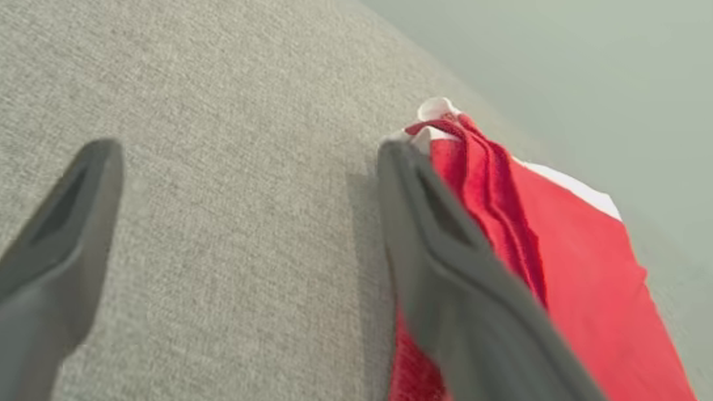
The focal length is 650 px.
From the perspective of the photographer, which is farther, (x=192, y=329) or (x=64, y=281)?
(x=192, y=329)

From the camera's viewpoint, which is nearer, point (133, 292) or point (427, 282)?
point (427, 282)

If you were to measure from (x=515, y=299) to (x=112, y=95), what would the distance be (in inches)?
5.61

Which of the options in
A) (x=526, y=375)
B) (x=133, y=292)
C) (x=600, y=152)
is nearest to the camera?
(x=526, y=375)

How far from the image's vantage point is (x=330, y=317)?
206 mm

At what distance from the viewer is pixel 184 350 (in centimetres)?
16.1

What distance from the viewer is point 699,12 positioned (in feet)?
2.490

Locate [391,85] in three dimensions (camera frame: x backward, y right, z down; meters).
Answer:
(-0.331, 0.018, -0.058)

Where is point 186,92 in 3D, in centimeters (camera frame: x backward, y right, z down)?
(-20.9, -5.6, -3.6)

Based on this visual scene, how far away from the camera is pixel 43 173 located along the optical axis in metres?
0.153

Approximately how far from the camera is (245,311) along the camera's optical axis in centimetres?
18.1

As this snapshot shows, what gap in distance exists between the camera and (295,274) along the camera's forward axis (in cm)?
20.3

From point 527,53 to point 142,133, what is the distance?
67.2 cm

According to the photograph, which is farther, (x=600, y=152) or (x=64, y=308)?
(x=600, y=152)

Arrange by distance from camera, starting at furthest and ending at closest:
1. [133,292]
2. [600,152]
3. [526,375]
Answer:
1. [600,152]
2. [133,292]
3. [526,375]

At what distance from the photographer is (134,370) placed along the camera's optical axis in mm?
149

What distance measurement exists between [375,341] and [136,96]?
10.9 centimetres

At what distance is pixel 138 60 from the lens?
19.9cm

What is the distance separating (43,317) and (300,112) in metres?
0.188

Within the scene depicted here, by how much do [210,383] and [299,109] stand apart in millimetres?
124

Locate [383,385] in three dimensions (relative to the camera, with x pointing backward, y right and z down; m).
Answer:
(-0.208, 0.008, 0.056)

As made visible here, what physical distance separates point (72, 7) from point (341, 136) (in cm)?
11.9

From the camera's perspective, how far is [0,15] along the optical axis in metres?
0.167
